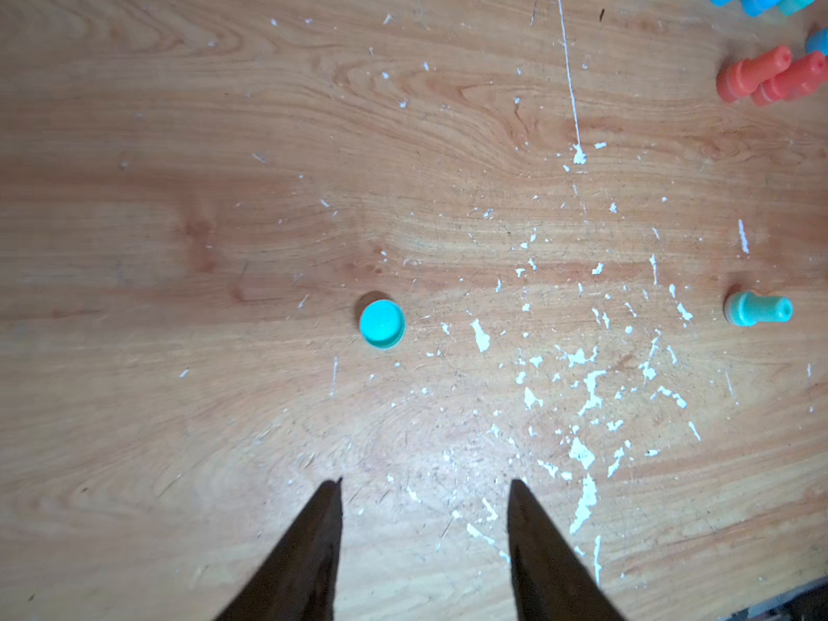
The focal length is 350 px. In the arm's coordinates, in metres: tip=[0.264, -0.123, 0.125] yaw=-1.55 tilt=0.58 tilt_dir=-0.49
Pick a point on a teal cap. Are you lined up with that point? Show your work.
Teal cap: pixel (382, 320)
Where the gripper would land: (361, 399)
Error right in the picture ≈ 0.011 m
Error up in the picture ≈ 0.043 m
Picture right, in the arm's axes = (cos(yaw), sin(yaw)) = (cos(-1.55), sin(-1.55)) = (0.021, -1.000)
Picture up, in the arm's axes = (-sin(yaw), cos(yaw)) = (1.000, 0.021)
Move = error right · picture right + error up · picture up = 0.011 · (0.021, -1.000) + 0.043 · (1.000, 0.021) = (0.043, -0.010) m
New position = tip + move = (0.264, -0.123) + (0.043, -0.010) = (0.307, -0.133) m
Distance to move = √(0.043² + (-0.010)²) = 0.044 m
Lined up (within 0.02 m)? 0.044 ≥ 0.02, so no
